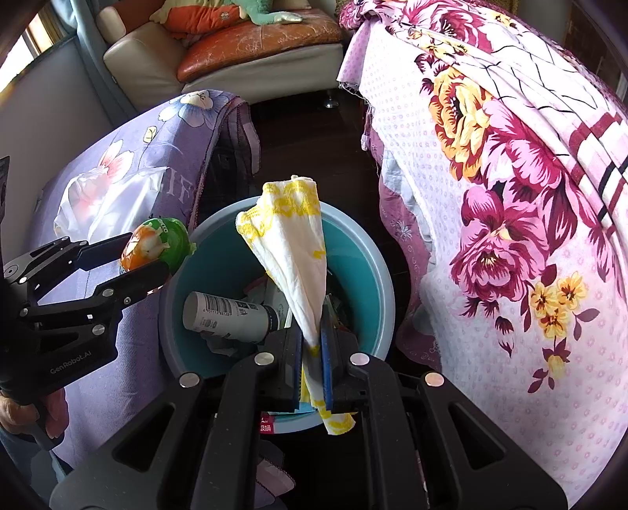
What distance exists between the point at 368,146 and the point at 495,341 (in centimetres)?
49.8

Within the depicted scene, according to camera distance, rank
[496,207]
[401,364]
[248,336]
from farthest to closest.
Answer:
[401,364] → [248,336] → [496,207]

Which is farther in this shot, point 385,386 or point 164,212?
point 164,212

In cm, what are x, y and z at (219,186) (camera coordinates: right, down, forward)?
(-20.8, -15.1, 50.9)

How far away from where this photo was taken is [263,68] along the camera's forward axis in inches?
26.69

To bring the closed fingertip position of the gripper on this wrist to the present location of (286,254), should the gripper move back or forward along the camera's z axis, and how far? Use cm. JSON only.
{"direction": "back", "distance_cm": 1.9}

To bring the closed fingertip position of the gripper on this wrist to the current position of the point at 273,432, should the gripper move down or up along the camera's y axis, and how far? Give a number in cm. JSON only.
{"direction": "down", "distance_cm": 11.6}

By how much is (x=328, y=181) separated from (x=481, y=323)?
0.71 meters

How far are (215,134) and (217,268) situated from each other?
212 mm

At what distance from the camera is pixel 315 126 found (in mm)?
927

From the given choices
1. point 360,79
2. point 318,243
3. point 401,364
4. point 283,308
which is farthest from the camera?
point 401,364

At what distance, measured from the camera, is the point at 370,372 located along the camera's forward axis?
0.222 feet

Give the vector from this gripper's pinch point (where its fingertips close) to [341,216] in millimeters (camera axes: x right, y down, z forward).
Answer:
(29, -72, 106)

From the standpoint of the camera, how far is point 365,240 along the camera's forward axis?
223 millimetres

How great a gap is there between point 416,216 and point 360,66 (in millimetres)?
303

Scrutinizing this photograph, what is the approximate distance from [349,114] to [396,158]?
0.77 metres

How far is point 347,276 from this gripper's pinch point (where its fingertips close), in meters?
0.18

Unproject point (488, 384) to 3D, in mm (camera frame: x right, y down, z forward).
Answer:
(174, 129, 161)

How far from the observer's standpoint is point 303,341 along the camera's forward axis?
99 mm

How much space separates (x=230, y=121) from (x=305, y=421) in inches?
18.34

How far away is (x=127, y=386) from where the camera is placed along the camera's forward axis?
13.7cm

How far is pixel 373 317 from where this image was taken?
229mm

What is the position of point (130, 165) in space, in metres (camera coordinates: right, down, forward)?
(-0.247, -0.120, 0.246)

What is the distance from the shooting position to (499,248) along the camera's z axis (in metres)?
0.15

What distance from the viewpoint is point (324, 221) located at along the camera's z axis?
253mm

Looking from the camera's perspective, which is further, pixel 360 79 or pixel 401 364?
pixel 401 364

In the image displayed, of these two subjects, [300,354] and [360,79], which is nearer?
[300,354]
